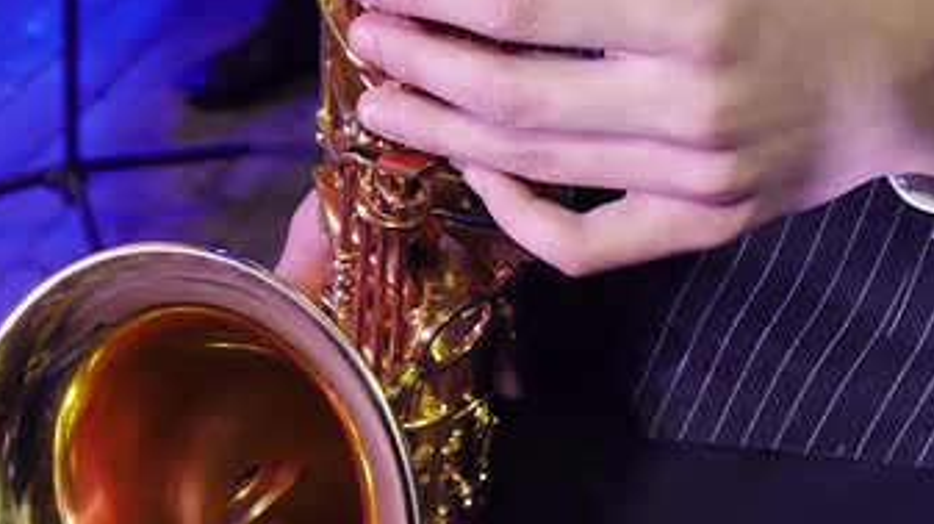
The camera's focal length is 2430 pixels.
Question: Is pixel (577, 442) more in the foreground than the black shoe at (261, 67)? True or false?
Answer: true

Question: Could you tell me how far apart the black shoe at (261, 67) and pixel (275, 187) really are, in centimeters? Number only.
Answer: 23.4

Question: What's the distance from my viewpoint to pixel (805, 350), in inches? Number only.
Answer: 48.9

